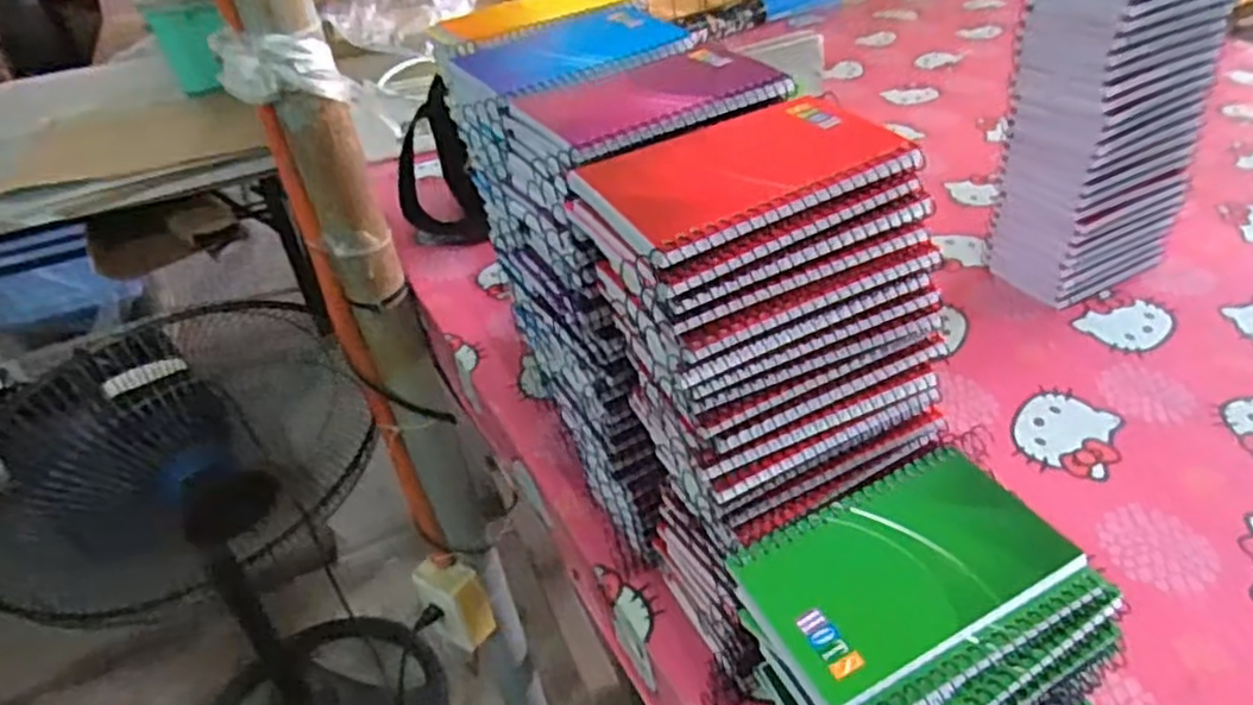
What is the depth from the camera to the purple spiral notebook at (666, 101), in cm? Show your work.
Opposite edges: (532, 136), (779, 70)
Actual span parallel to the image plane: about 13.7 cm
Span in the image = sqrt((779 - 532)^2 + (136 - 70)^2) = 256 px
Focal length: about 800 px
Distance = focal length * actual span / span in the image = 800 * 13.7 / 256 = 42.8 cm
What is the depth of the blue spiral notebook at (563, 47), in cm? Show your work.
Opposite edges: (445, 84), (673, 22)
Actual span parallel to the image plane: about 14.8 cm
Span in the image = sqrt((673 - 445)^2 + (84 - 22)^2) = 236 px
Distance = focal length * actual span / span in the image = 800 * 14.8 / 236 = 50.2 cm
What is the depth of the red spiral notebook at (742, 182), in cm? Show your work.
Opposite edges: (607, 223), (893, 130)
Actual span parallel to the image plane: about 13.0 cm
Span in the image = sqrt((893 - 607)^2 + (223 - 130)^2) = 301 px
Distance = focal length * actual span / span in the image = 800 * 13.0 / 301 = 34.6 cm
